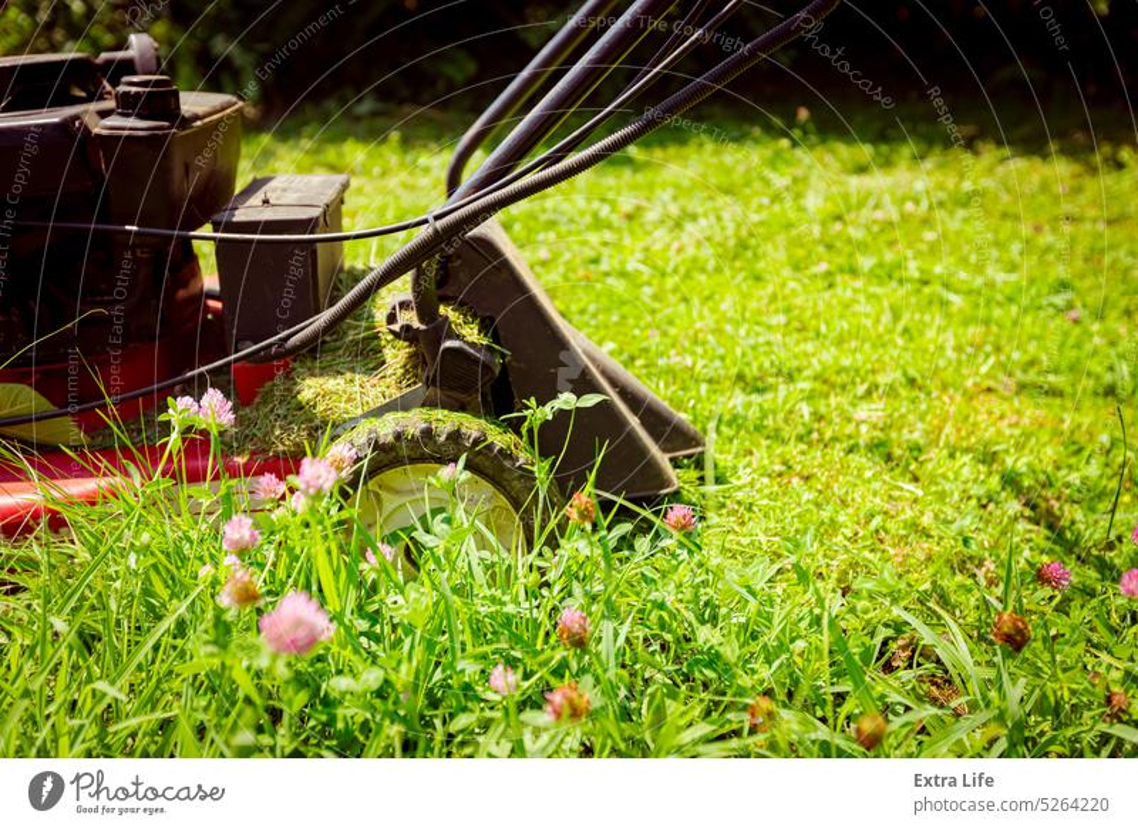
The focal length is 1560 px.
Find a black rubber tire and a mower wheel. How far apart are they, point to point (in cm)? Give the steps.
Black rubber tire: pixel (451, 447), depth: about 137.9 cm
Mower wheel: pixel (424, 484), depth: about 141.2 cm
Offset in the image plane: about 4.4 cm
Depth offset = 141.2 - 137.9 = 3.3 cm
Straight-line distance = sqrt(offset in the image plane^2 + depth offset^2) = sqrt(4.4^2 + 3.3^2) = 5.5 cm
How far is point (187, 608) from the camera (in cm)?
126.5
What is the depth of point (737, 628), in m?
1.324
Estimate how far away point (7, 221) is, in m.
1.434
